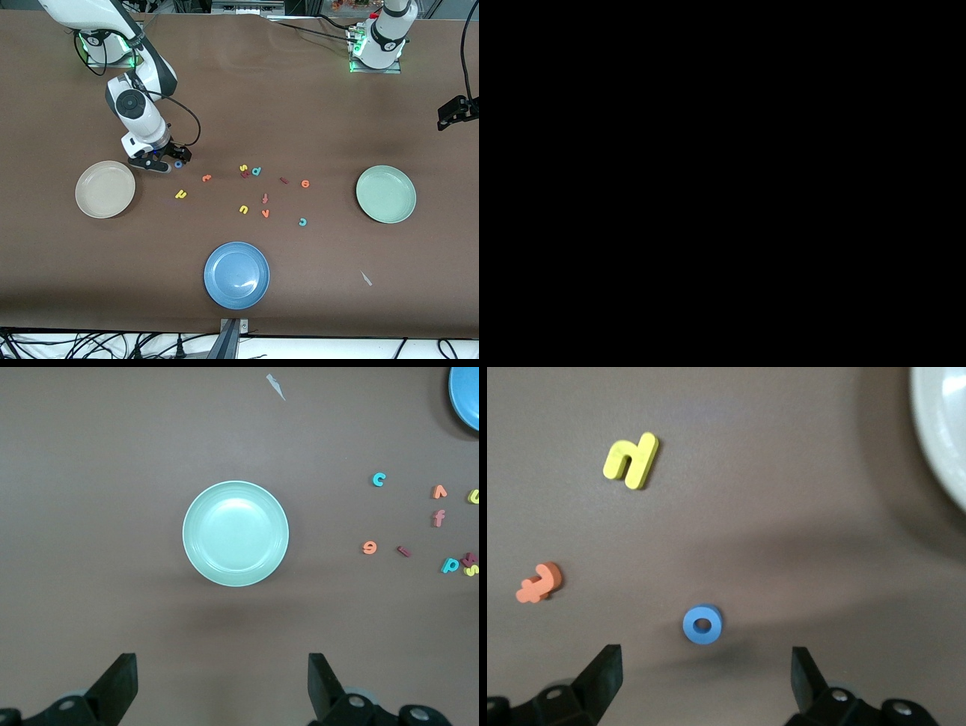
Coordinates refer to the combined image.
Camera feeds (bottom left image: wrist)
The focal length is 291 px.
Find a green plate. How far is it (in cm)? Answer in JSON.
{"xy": [235, 534], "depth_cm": 55.7}
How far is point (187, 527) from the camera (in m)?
0.538
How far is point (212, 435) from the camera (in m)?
0.536
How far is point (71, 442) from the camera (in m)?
0.537
